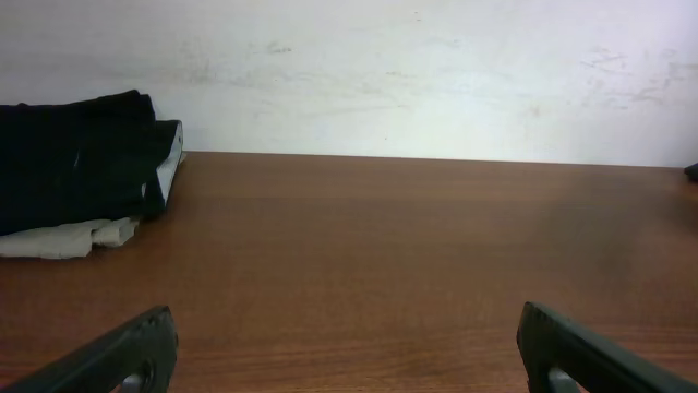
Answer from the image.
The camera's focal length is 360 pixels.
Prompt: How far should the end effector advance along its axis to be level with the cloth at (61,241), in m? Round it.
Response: 0.22 metres along the approach axis.

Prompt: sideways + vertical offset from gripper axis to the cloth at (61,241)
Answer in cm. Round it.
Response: It's 28 centimetres left and 12 centimetres down.

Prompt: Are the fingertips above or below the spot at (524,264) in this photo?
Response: In the photo, the fingertips are below the spot at (524,264).

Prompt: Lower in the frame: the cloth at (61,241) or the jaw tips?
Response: The jaw tips are lower in the frame.

